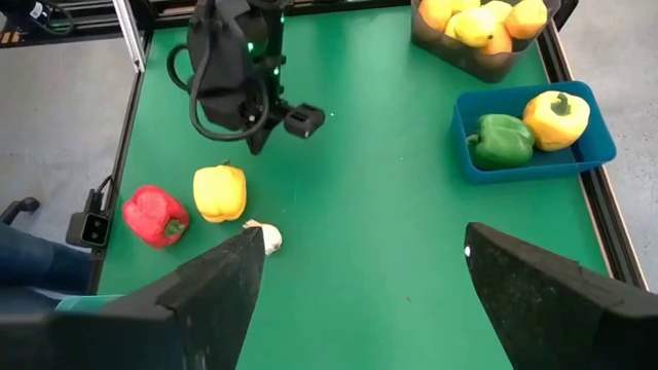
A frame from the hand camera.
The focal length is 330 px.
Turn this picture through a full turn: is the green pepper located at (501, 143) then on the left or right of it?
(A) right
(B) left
A
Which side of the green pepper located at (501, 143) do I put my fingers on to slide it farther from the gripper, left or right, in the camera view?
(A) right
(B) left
B
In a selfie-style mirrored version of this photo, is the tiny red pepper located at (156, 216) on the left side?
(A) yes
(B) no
B
